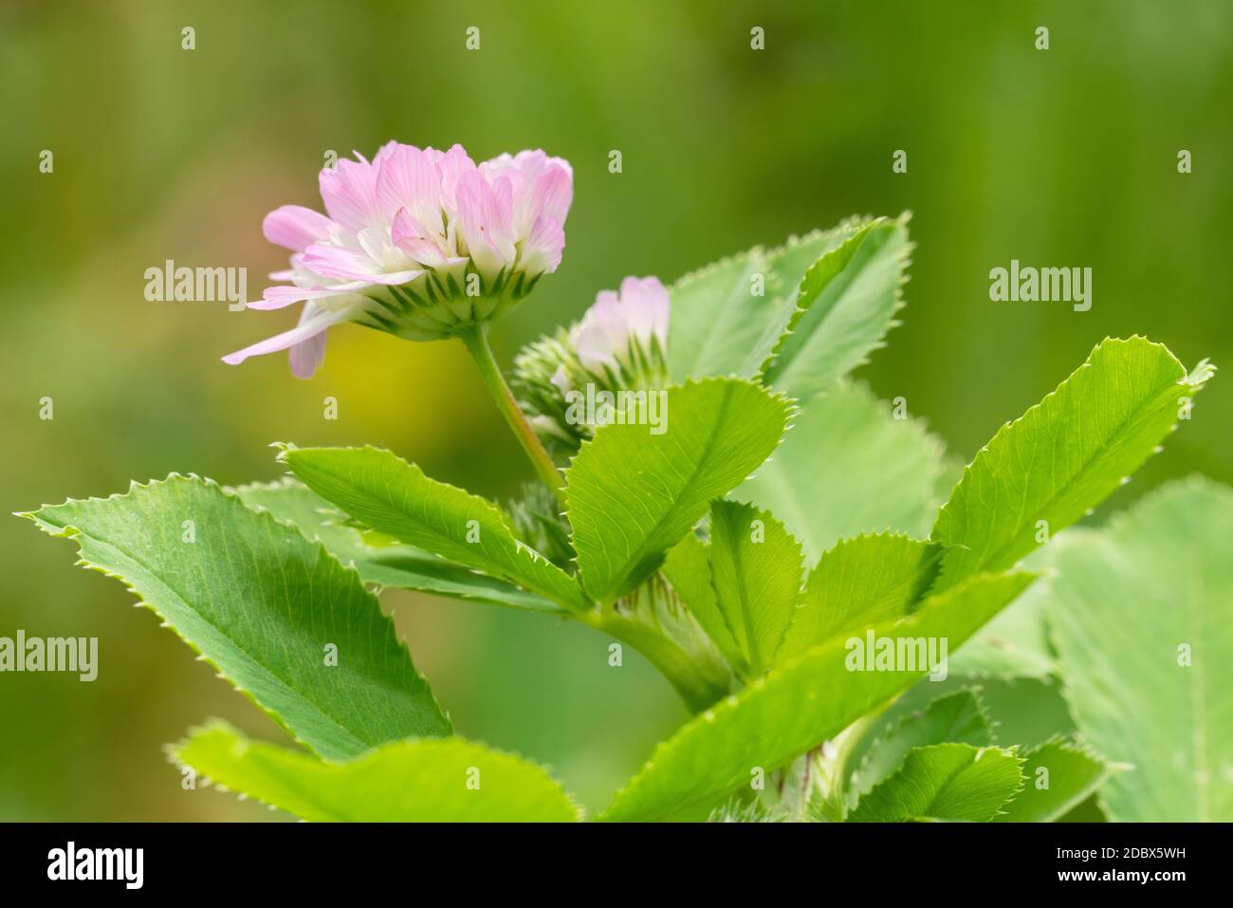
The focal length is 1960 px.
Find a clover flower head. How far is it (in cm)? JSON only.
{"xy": [415, 246], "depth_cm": 7.7}
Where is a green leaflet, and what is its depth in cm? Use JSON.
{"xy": [797, 707], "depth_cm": 6.7}
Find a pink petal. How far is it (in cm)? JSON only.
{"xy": [290, 336], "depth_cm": 7.8}
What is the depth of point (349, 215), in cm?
7.8
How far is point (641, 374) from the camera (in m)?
0.08
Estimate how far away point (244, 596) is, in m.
0.08
